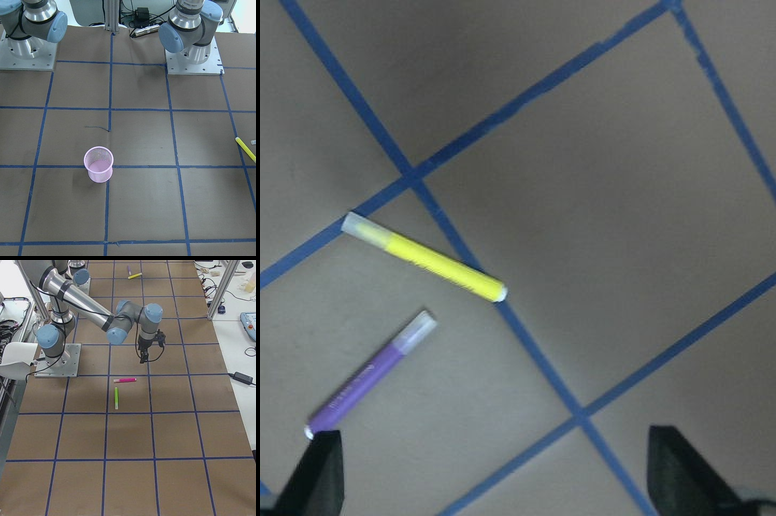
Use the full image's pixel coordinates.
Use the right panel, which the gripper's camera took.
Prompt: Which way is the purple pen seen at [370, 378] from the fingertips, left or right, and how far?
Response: 7.6 cm to the left

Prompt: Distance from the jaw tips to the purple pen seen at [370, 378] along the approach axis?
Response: approx. 21.4 cm

